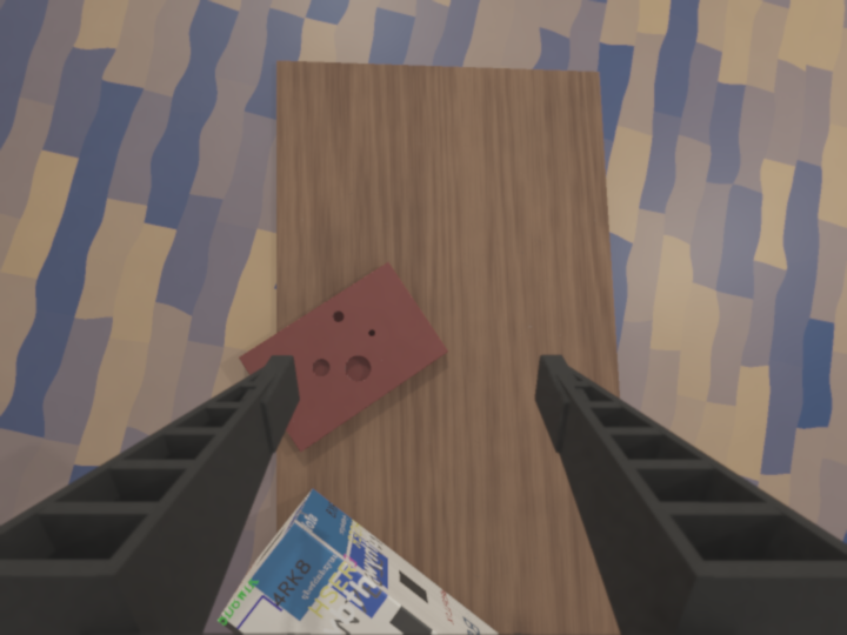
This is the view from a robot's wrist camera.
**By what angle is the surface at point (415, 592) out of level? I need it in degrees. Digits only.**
90

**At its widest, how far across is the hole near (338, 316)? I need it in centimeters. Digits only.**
0.7

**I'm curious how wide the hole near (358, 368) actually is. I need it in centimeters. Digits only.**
1.5

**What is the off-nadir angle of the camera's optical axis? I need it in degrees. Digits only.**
7

